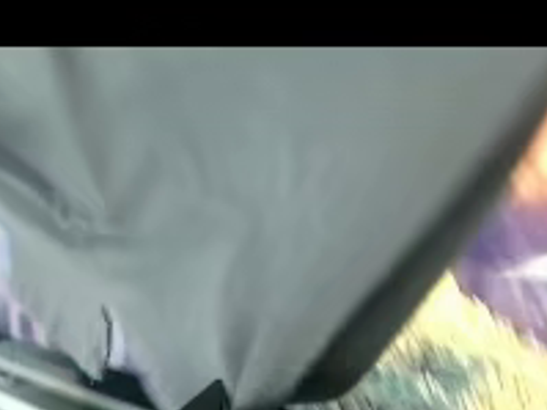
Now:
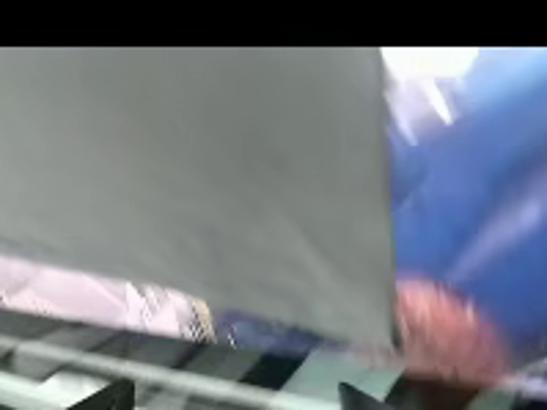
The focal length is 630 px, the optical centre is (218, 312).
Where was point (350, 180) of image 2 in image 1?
out of view
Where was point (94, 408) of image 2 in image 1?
on the gripper
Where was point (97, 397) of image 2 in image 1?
on the gripper
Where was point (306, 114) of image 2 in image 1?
out of view
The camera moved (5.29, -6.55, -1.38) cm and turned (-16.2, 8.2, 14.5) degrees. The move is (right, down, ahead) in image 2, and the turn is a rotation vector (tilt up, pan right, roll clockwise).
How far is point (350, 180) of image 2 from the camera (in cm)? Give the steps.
Match in image 1: out of view, so can't triangulate
Estimated depth: about 27.2 cm
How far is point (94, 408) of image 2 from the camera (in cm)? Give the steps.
Match in image 1: it moves with the camera, so can't triangulate
Estimated depth: about 14.2 cm
